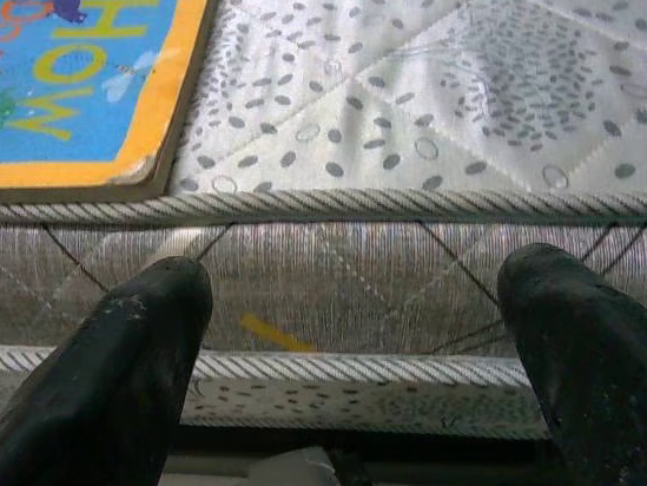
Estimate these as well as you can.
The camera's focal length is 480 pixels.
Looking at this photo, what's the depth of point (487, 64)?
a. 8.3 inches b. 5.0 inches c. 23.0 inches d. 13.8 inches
a
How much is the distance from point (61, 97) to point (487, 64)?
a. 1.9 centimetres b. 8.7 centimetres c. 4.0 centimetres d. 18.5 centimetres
d
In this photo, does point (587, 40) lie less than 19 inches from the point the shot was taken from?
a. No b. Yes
b
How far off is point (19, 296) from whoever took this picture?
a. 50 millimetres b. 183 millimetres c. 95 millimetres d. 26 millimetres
b
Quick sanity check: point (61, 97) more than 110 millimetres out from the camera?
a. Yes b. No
a
